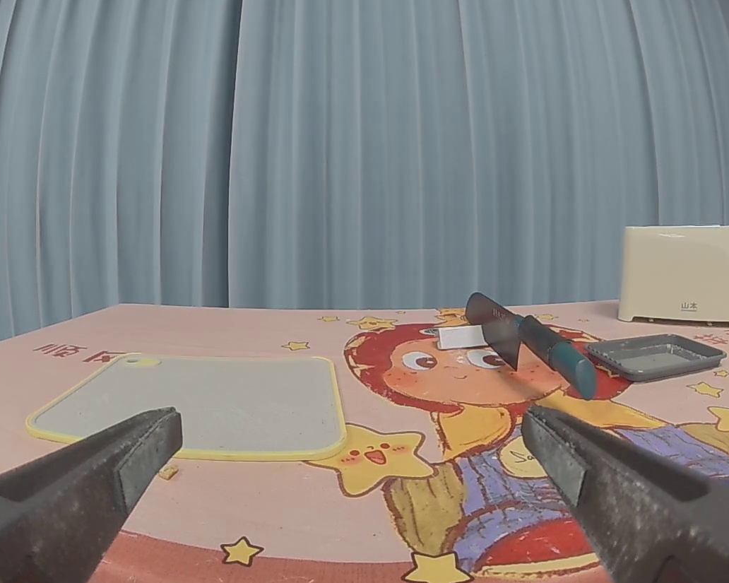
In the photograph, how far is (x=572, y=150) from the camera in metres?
1.13

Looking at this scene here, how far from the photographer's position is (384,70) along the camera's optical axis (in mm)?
1072

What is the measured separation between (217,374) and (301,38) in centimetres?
114.0

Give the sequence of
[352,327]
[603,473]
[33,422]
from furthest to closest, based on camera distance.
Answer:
[352,327], [33,422], [603,473]

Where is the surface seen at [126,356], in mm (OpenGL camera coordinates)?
(-290, -88, -398)

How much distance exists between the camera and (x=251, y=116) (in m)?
1.06

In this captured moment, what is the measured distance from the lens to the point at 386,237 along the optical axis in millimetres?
1157

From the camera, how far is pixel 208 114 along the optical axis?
1043mm

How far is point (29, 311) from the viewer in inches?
46.10

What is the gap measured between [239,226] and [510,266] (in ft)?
2.94

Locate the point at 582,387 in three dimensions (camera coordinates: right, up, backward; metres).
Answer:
(0.172, -0.080, -0.269)

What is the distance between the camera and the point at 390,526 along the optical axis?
181 mm

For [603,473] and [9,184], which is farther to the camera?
[9,184]

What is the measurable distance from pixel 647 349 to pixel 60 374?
67.4 cm

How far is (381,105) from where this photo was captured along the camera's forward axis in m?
1.09

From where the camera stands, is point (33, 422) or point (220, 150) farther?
point (220, 150)

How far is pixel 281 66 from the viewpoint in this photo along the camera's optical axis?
41.74 inches

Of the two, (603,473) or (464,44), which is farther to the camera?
(464,44)

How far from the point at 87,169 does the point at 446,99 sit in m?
1.34

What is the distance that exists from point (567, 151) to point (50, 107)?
2.00 m

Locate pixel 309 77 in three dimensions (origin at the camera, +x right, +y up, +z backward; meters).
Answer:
(-0.177, 0.703, -1.064)

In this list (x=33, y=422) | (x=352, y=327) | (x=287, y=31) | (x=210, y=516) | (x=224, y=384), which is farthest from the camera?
(x=287, y=31)

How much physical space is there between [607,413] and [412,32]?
48.82 inches
